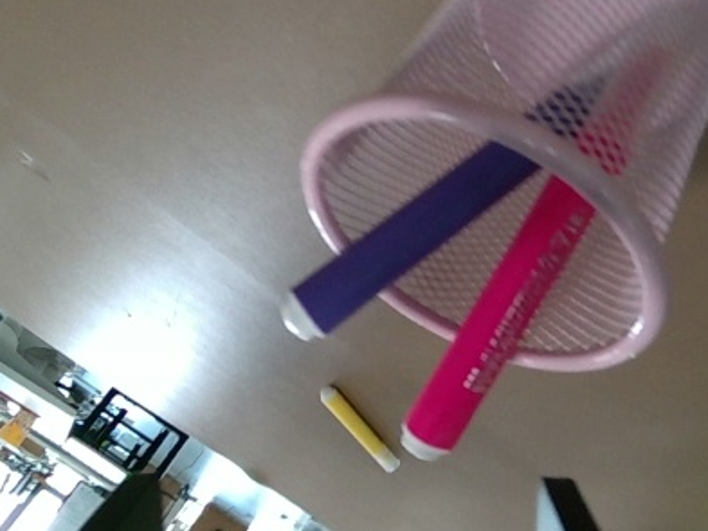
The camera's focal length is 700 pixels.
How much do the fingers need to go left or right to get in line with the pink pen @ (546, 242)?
Right 4.5 cm.
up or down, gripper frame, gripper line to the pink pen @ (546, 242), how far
Up 6.0 cm.
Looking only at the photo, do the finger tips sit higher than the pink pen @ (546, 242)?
No.
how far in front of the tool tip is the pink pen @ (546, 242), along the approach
1.1 cm.
